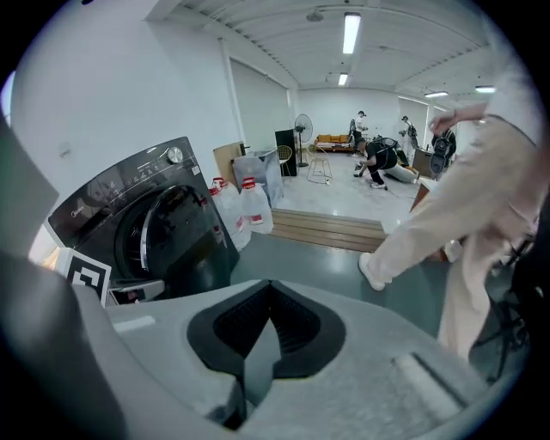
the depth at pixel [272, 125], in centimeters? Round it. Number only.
298
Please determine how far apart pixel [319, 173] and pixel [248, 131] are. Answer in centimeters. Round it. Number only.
184
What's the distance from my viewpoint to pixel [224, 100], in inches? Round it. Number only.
52
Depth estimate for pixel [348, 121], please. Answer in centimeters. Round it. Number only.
397
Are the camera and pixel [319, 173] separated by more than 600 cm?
no
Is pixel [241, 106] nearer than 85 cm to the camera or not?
no
